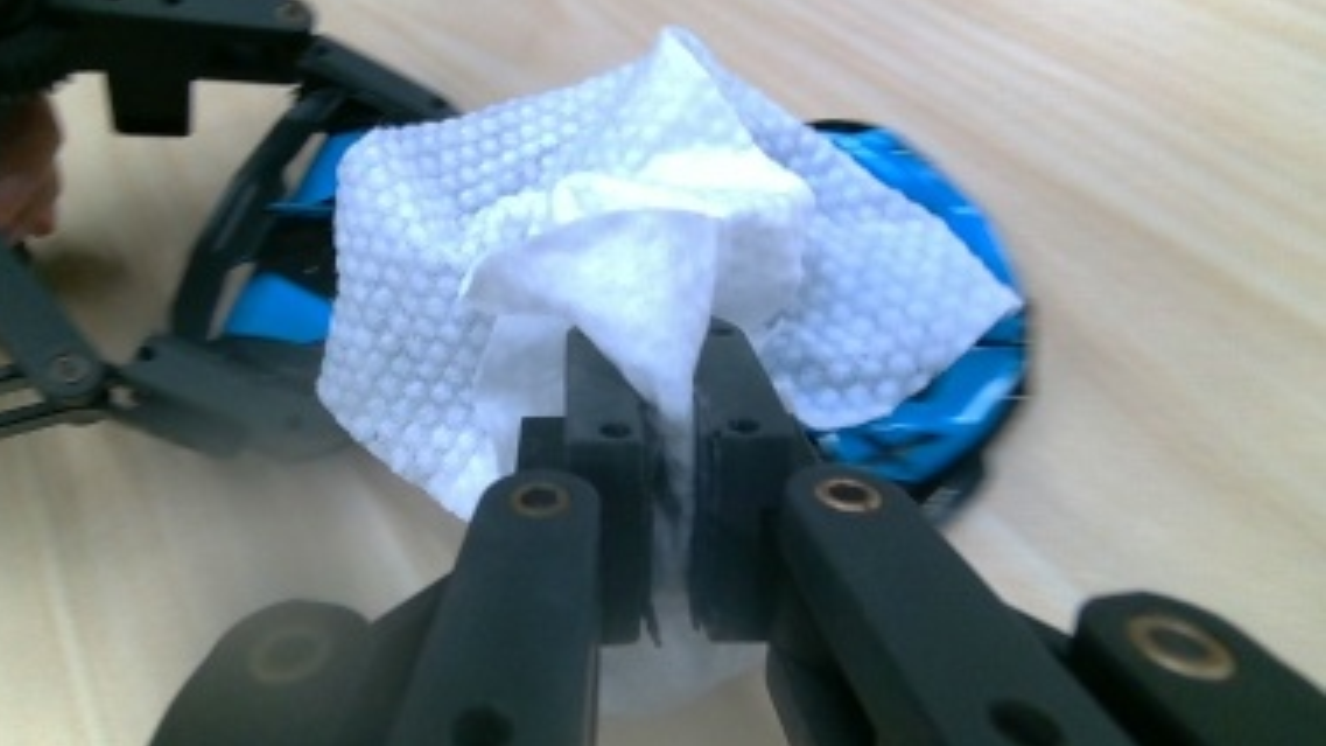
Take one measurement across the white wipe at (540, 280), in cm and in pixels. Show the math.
Actual size ≈ 8.2 cm
Edges: (334, 330), (896, 196)
Apparent size = √((896 − 334)² + (330 − 196)²) = 578 px
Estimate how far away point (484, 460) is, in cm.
10.0
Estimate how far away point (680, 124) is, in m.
0.11
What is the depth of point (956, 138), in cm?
15.7
